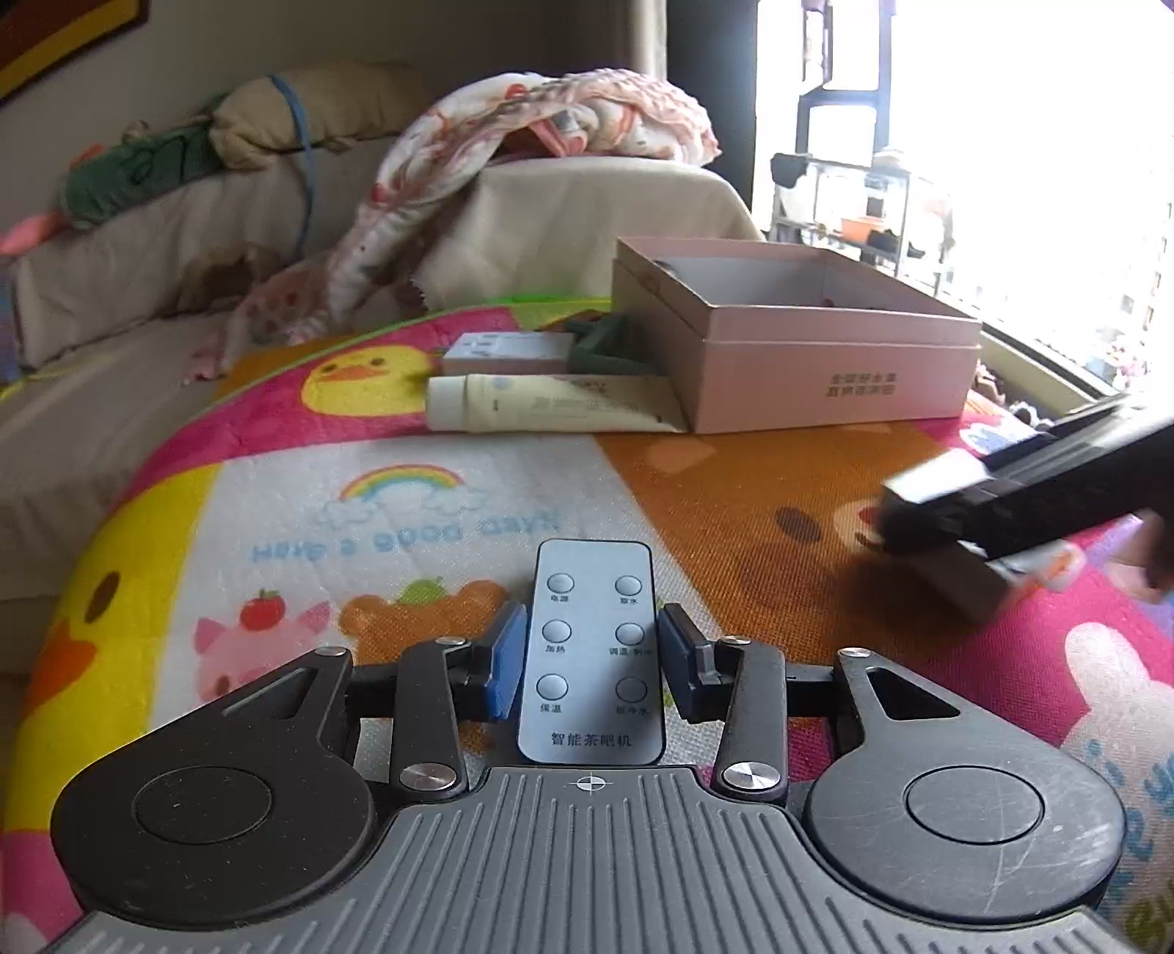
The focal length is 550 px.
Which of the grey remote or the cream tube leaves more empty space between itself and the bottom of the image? the cream tube
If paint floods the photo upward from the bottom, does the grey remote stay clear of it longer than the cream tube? no
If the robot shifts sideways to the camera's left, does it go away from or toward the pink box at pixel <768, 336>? away from
